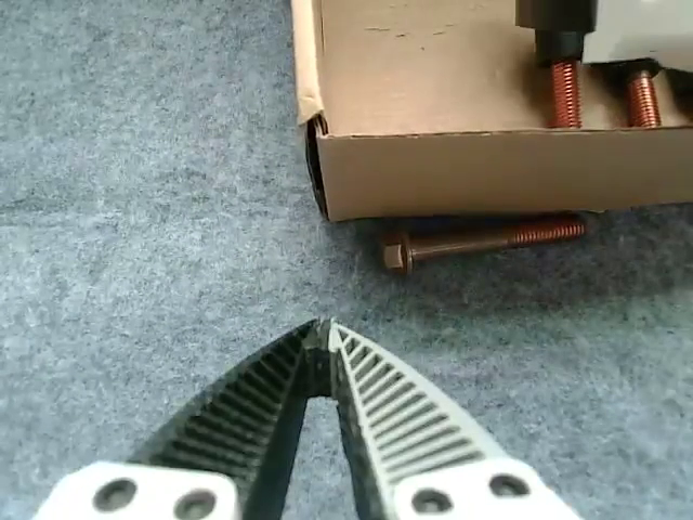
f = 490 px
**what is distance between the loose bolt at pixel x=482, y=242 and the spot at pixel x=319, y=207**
5.2 cm.

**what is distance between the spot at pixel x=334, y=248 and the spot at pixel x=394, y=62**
7.2 cm.

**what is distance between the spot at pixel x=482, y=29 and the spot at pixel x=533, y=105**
3.5 cm.

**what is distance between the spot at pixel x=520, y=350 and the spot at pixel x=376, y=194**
6.9 cm.

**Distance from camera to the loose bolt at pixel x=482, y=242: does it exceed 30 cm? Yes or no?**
No.

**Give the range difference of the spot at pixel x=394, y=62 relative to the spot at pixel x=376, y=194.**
3.6 cm.

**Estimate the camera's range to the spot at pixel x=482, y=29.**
18.1 cm.

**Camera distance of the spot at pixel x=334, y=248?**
16.1 cm.

